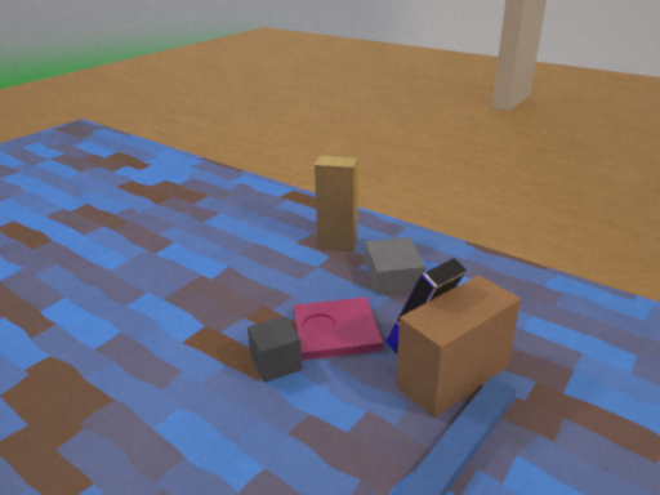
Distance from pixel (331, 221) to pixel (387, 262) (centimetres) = 10.7 centimeters
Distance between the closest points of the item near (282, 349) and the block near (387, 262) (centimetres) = 13.2 centimeters
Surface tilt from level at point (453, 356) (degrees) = 90°
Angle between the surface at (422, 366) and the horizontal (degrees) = 90°
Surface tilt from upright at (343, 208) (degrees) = 0°
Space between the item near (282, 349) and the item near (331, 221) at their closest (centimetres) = 19.6 centimeters
